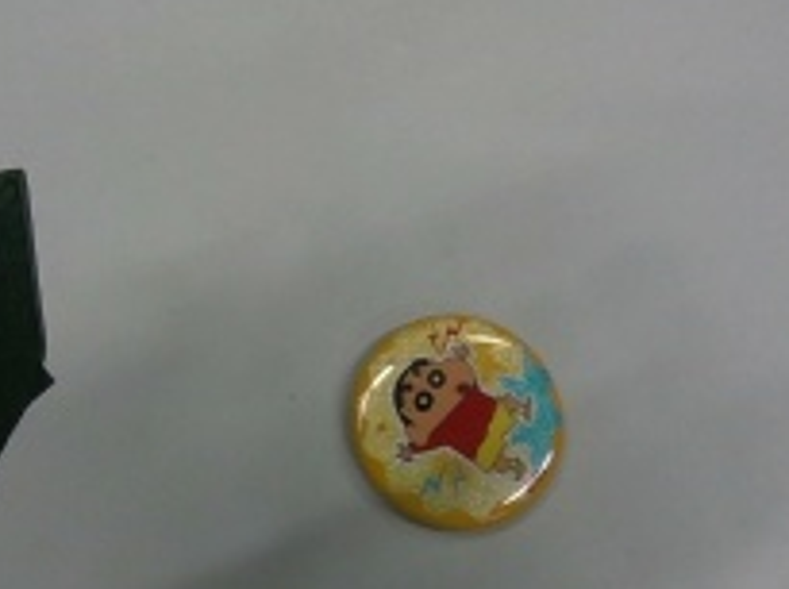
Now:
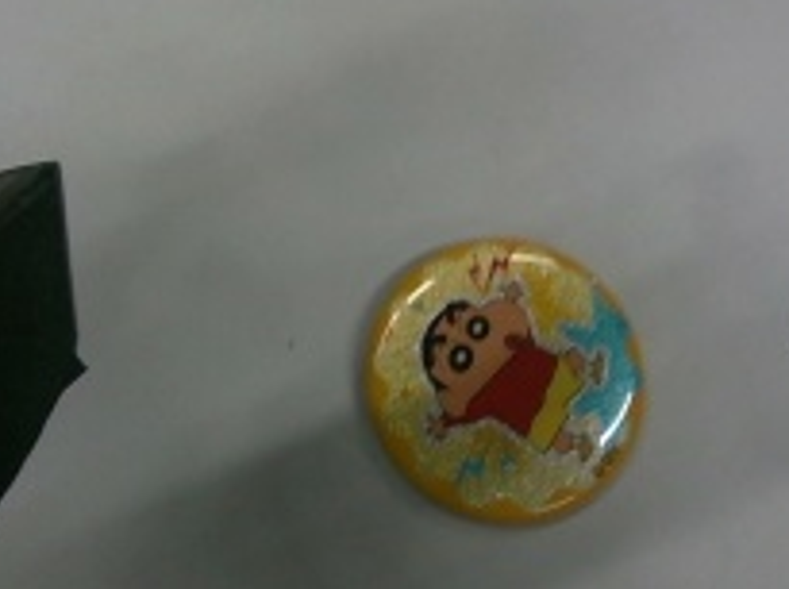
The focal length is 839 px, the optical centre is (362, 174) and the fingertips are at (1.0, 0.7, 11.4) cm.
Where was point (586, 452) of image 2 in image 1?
[520, 472]
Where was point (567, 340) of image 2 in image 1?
[503, 388]
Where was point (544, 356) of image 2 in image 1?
[486, 399]
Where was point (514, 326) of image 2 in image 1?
[463, 377]
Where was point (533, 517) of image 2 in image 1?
[480, 524]
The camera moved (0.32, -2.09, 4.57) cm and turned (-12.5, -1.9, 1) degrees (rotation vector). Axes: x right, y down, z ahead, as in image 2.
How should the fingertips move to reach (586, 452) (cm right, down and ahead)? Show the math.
Same point in image 1: (520, 472)
Lens distortion: small
Without the rotation = (520, 472) rotated by (12.5, 1.9, -1) degrees = (544, 276)
Disparity in y = 276 - 452 = -176 px
Pixels from centre = 276 - 174 = 102 px
Depth = (focal length × move down - pixels from centre × move ahead) / disparity = (839 × (-2.09) - 102 × 4.57) / (-176) = (-1753.51 - 466.14) / (-176) = -2219.65 / (-176) = 12.6 cm
Right of the camera = (x - centre x) × depth / focal length = (586 - 362) × 12.6 / 839 = 3.4 cm
Down from the camera = (y - centre y) × depth / focal length = (452 - 174) × 12.6 / 839 = 4.2 cm
From the fingertips = (right, down, depth) - fingertips = (3.4, 4.2, 12.6) - (1.0, 0.7, 11.4) = (2.4, 3.5, 1.2) cm
Between the fingers? no
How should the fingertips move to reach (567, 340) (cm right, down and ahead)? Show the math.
Same point in image 1: (503, 388)
Lens distortion: small
Without the rotation = (503, 388) rotated by (12.5, 1.9, -1) degrees = (529, 199)
Disparity in y = 199 - 340 = -141 px
Pixels from centre = 199 - 174 = 25 px
Depth = (focal length × move down - pixels from centre × move ahead) / disparity = (839 × (-2.09) - 25 × 4.57) / (-141) = (-1753.51 - 114.25) / (-141) = -1867.76 / (-141) = 13.2 cm
Right of the camera = (x - centre x) × depth / focal length = (567 - 362) × 13.2 / 839 = 3.2 cm
Down from the camera = (y - centre y) × depth / focal length = (340 - 174) × 13.2 / 839 = 2.6 cm
From the fingertips = (right, down, depth) - fingertips = (3.2, 2.6, 13.2) - (1.0, 0.7, 11.4) = (2.2, 1.9, 1.8) cm
Between the fingers? no
